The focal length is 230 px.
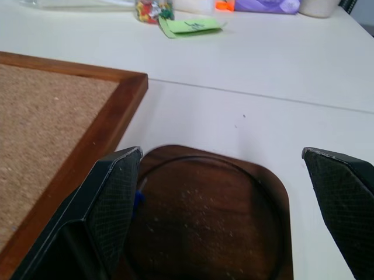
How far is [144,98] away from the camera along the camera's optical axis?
0.206 m

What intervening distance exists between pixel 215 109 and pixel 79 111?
0.114 metres

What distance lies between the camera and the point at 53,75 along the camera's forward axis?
0.210 m

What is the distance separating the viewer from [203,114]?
0.203 m

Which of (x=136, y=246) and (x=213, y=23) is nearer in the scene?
(x=136, y=246)

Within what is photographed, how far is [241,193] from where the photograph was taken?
14.0 centimetres

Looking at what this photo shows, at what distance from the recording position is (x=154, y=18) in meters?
0.351

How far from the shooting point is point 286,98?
0.236 metres

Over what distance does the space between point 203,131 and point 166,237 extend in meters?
0.093

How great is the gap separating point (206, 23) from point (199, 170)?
0.295 metres

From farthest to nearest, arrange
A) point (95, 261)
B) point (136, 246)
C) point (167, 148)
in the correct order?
point (167, 148), point (136, 246), point (95, 261)

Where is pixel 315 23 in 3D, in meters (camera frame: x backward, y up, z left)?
(-0.444, 0.228, -0.254)

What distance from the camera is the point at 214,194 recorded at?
13.8 cm

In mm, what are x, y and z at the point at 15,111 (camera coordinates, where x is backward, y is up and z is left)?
(-170, 21, 127)

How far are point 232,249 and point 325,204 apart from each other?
0.173 ft

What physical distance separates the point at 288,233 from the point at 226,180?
45 mm

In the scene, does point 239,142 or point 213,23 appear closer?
point 239,142

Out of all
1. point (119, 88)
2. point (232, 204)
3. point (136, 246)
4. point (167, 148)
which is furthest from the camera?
point (119, 88)

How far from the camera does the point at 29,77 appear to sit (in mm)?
204

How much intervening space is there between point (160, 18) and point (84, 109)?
0.779 feet

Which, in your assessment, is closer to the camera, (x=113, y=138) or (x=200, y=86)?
(x=113, y=138)

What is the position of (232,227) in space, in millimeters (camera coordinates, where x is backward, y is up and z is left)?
(-125, -47, -26)

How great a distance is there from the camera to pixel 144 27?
0.329 meters
